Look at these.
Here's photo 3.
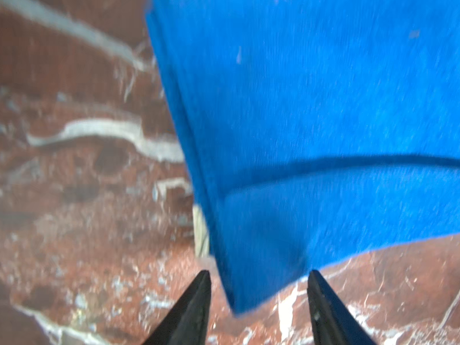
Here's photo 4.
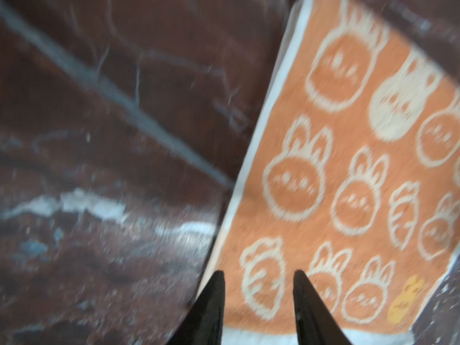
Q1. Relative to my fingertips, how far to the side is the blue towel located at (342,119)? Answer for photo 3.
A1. Right by 4.5 centimetres.

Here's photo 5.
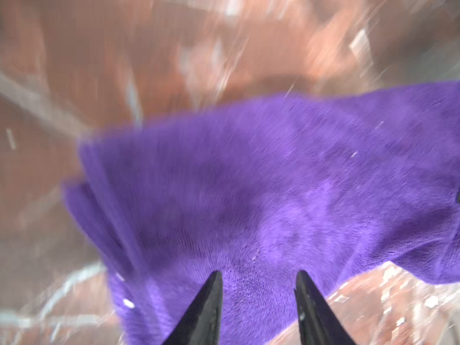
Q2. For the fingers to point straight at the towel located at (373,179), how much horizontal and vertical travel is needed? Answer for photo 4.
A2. Right by 9.6 centimetres; up by 1.1 centimetres.

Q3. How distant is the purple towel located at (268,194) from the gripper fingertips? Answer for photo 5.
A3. 4.8 centimetres.

